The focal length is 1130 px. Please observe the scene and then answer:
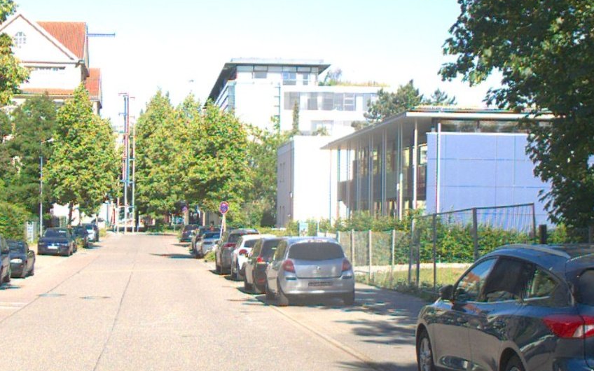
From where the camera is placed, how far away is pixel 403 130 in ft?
196

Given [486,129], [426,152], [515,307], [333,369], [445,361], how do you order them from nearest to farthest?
[515,307] → [445,361] → [333,369] → [426,152] → [486,129]

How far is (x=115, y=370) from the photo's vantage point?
13.0 m

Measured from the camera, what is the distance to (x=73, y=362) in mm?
13814

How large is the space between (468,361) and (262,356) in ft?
15.9

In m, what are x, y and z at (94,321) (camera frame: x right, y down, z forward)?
(-3.70, 2.38, 20.37)

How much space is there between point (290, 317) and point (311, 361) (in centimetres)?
785

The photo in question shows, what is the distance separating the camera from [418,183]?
58.4 m

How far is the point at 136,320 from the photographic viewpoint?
20.5m

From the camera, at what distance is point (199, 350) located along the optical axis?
15515 mm

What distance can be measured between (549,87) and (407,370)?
5.69 meters

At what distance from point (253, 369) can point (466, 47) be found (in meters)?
7.36

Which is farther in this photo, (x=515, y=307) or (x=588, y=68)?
(x=588, y=68)

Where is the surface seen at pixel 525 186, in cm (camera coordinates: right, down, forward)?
(1113, 8, 5707)

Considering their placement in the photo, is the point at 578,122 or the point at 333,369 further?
the point at 578,122

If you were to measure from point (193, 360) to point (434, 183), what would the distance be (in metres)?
43.0

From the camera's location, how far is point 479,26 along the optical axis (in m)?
18.3

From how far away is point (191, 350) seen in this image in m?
15.5

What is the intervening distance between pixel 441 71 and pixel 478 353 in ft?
28.9

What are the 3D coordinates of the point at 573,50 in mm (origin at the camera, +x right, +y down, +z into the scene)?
(4059, -1893, 17307)

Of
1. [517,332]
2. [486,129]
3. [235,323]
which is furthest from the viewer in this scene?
[486,129]

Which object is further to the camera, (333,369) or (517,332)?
(333,369)

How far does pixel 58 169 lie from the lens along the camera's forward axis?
70.6m
